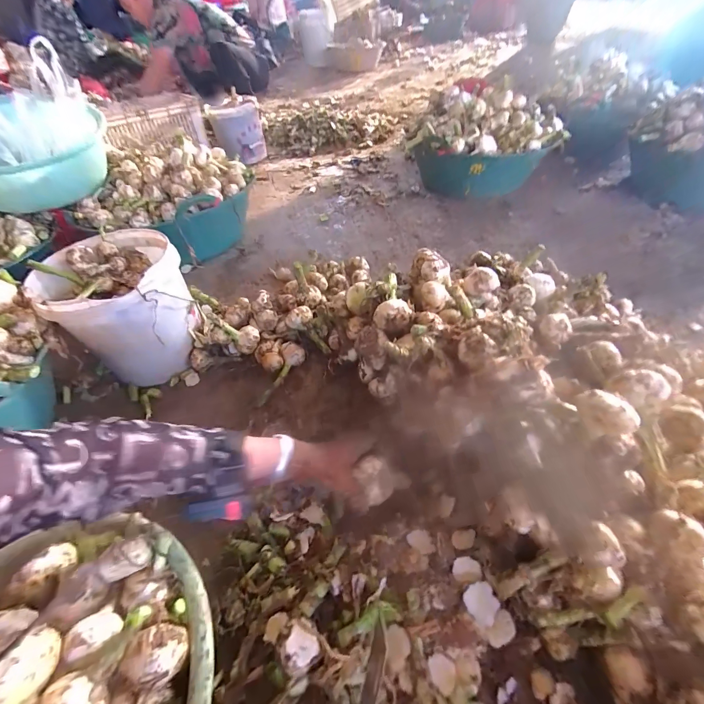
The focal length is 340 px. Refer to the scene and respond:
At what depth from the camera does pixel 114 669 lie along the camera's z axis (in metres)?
0.303

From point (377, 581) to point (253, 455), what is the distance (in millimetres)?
217

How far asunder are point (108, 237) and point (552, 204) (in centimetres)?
123.0

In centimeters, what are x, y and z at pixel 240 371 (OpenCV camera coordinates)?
(-23.7, 4.2, 73.1)

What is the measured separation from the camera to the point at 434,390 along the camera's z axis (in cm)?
51.1

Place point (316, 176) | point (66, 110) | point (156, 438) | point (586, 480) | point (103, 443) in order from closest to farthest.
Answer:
point (103, 443)
point (156, 438)
point (586, 480)
point (66, 110)
point (316, 176)

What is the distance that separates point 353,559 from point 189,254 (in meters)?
0.874

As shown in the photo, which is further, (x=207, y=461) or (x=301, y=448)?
(x=301, y=448)

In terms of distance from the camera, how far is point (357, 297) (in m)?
0.702

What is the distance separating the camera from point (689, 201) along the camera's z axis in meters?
1.044

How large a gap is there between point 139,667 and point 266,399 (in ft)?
1.391

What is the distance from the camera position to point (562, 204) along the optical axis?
1113 mm

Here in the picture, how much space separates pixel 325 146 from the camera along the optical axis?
5.727 ft

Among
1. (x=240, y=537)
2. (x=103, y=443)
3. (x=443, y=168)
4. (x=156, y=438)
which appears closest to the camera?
(x=103, y=443)

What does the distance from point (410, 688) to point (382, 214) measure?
46.82 inches

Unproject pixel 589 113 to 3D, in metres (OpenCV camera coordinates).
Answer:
(0.877, -0.882, 1.269)

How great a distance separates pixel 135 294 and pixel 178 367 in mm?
188

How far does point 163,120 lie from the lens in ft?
4.573

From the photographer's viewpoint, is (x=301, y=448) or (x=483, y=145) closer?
(x=301, y=448)

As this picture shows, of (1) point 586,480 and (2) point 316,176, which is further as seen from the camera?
(2) point 316,176

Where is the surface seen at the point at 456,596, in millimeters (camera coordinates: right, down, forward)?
(125, 293, 412)

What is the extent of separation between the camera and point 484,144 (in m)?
1.065

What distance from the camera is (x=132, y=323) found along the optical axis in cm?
60.6
